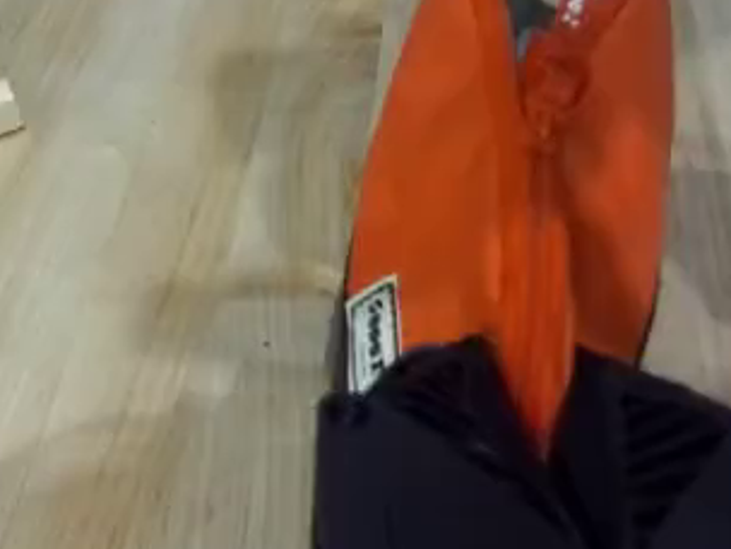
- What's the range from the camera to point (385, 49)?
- 387 millimetres
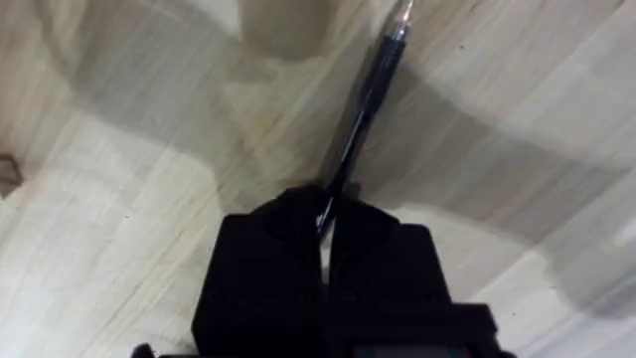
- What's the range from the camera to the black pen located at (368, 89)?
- 171 millimetres
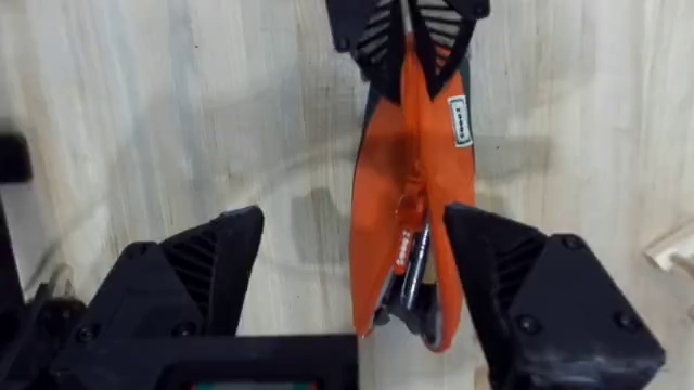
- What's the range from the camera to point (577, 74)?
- 316 millimetres
